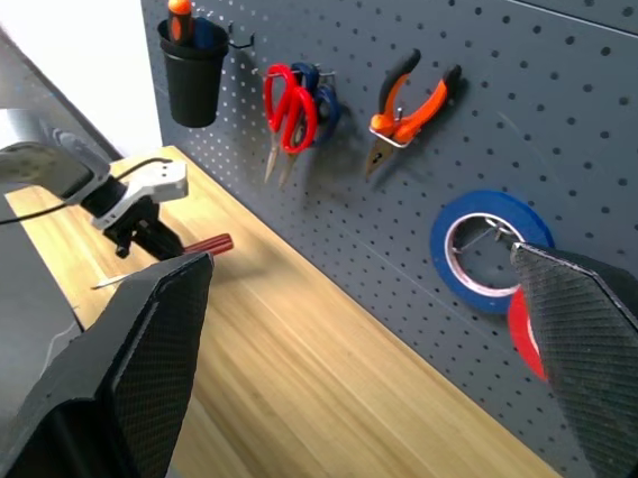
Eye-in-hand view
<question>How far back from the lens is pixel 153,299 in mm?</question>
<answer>74</answer>
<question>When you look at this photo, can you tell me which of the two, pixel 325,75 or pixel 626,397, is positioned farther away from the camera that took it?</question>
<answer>pixel 325,75</answer>
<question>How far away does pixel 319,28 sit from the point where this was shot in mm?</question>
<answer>437</answer>
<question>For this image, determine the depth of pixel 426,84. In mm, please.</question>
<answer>373</answer>
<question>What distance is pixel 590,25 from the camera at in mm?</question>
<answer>268</answer>
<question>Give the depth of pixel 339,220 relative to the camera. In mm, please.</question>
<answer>559</answer>
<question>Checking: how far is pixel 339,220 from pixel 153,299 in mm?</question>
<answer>489</answer>
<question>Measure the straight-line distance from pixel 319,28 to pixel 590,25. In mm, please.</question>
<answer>251</answer>
